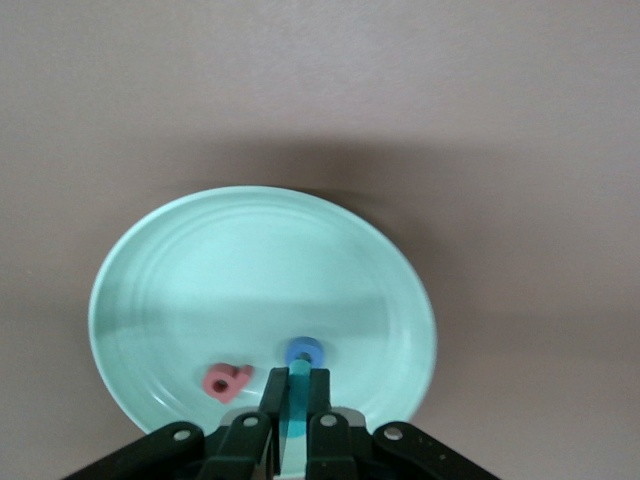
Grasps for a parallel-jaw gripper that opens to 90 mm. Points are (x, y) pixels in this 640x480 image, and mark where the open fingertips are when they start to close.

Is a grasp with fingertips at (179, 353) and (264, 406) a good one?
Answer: Yes

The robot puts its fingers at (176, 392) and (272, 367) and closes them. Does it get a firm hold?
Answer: No

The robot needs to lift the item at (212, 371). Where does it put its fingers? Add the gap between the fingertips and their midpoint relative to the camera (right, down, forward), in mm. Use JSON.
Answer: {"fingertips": [[192, 357], [255, 399]], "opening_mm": 51, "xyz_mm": [-64, 88, 253]}

